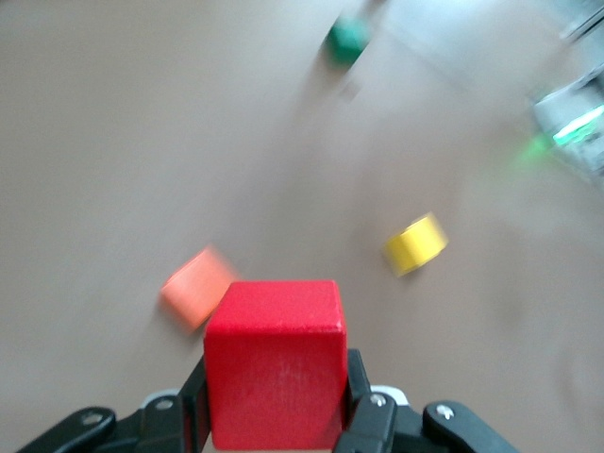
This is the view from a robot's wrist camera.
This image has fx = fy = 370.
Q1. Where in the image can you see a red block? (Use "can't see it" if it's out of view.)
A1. (x=274, y=363)

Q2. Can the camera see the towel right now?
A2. No.

